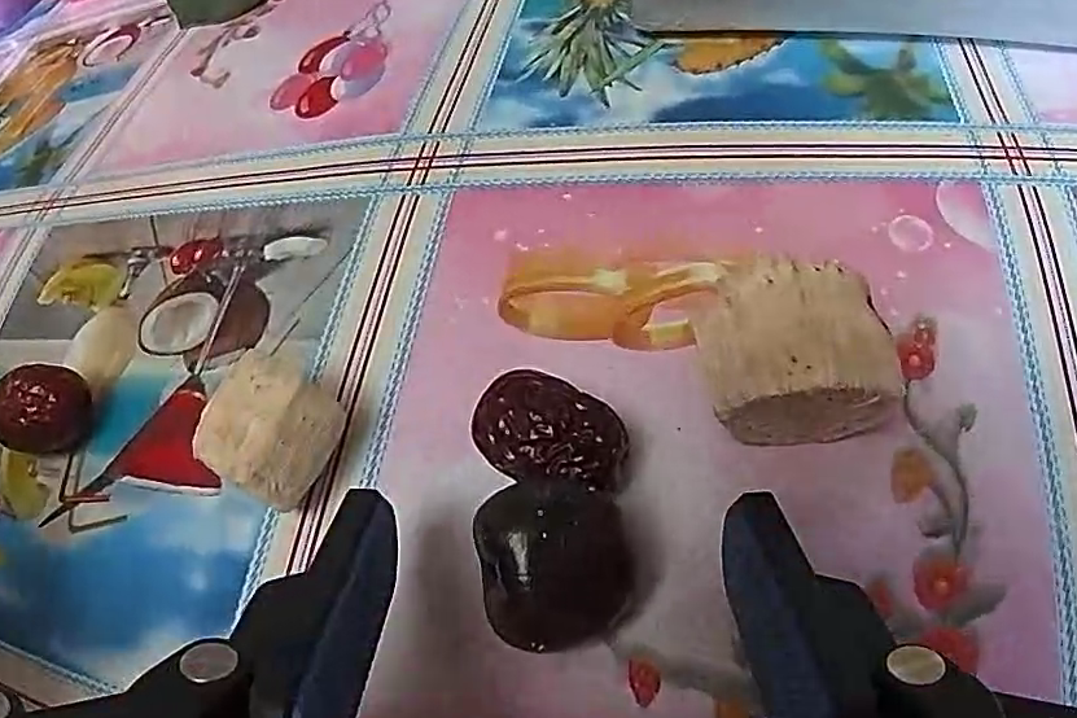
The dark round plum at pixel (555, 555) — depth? 11.2 centimeters
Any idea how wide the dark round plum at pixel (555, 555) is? 2.3 centimeters
